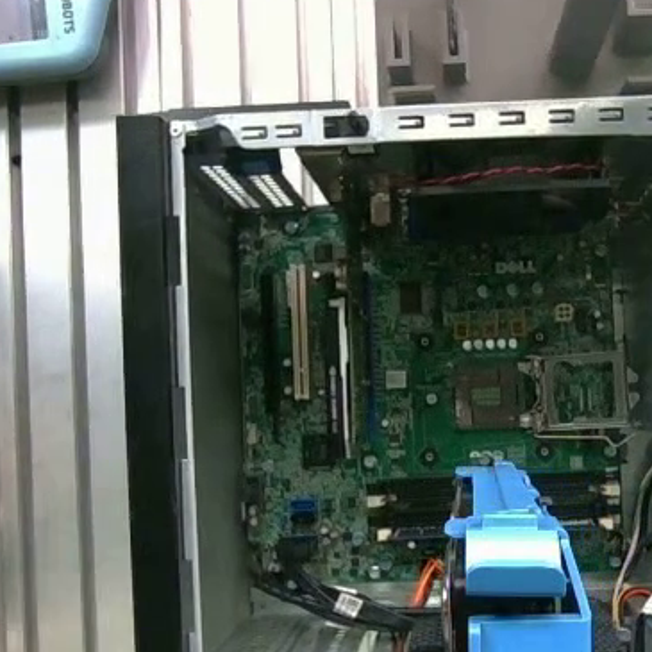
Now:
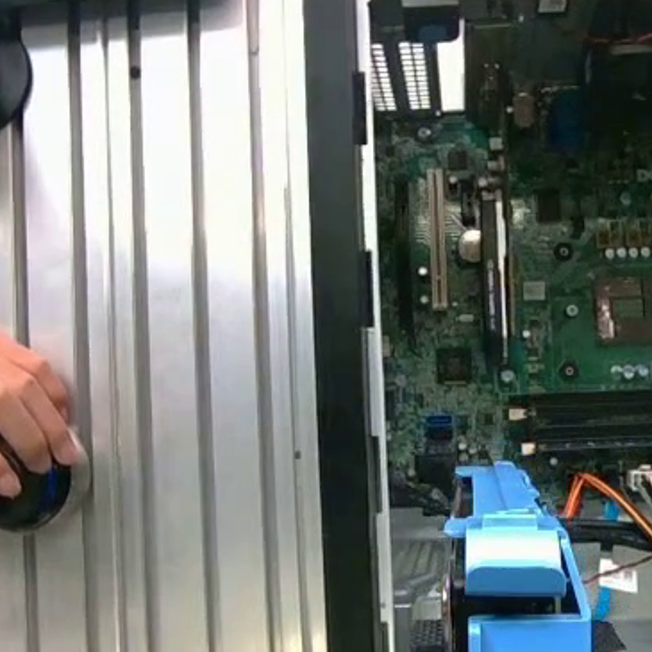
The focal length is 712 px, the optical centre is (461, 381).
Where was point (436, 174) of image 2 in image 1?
[299, 269]
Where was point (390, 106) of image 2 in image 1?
[253, 204]
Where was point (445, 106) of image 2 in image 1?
[309, 203]
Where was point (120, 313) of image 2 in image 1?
[2, 396]
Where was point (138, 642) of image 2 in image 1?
out of view
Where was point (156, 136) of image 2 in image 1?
[36, 224]
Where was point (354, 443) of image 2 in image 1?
[165, 569]
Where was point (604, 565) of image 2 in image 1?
hidden
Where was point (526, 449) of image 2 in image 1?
[381, 534]
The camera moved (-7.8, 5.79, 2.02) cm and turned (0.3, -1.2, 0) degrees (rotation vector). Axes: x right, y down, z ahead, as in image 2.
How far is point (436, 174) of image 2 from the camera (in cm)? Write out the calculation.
Same point in image 1: (299, 269)
Lens distortion: small
Without the rotation = (299, 269) rotated by (-0.3, 1.2, 0) degrees = (315, 273)
Shift in x = 315 - 436 = -121 px
Pixels from centre = 315 - 461 = -146 px
Depth = (focal length * move right - pixels from centre * move ahead) / shift = (712 * (-7.8) - (-146) * 2.02) / (-121) = (-5553.6 - (-294.92)) / (-121) = -5258.68 / (-121) = 43.5 cm
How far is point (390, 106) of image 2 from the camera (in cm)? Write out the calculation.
Same point in image 1: (253, 204)
Lens distortion: small
Without the rotation = (253, 204) rotated by (-0.3, 1.2, 0) degrees = (269, 209)
Shift in x = 269 - 390 = -121 px
Pixels from centre = 269 - 461 = -192 px
Depth = (focal length * move right - pixels from centre * move ahead) / shift = (712 * (-7.8) - (-192) * 2.02) / (-121) = (-5553.6 - (-387.84)) / (-121) = -5165.76 / (-121) = 42.7 cm
